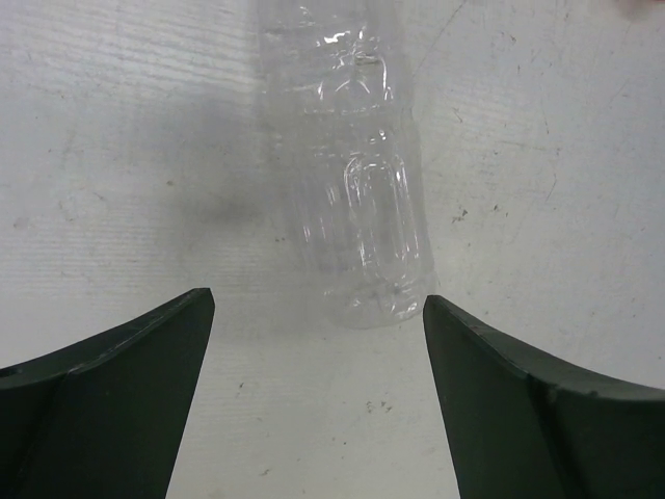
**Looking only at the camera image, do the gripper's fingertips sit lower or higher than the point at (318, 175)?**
Lower.

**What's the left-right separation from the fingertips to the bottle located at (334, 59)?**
Right: 0.5cm.

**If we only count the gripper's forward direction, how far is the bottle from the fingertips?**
Around 13.3cm.

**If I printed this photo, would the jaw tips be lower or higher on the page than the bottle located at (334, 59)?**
Lower.

